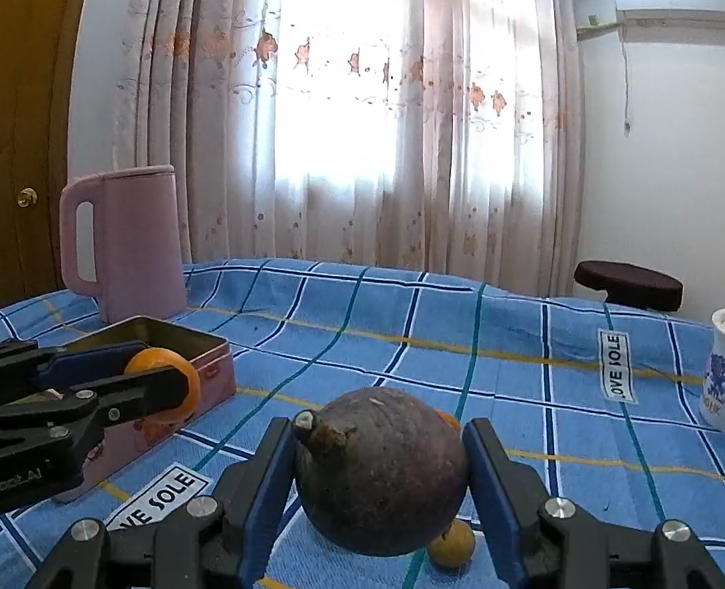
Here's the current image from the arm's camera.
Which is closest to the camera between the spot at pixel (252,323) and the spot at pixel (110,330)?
The spot at pixel (110,330)
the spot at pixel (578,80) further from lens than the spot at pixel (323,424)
Yes
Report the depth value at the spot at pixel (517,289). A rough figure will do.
About 211 cm
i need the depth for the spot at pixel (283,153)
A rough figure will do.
About 124 cm
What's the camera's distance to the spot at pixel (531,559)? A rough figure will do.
About 6 cm
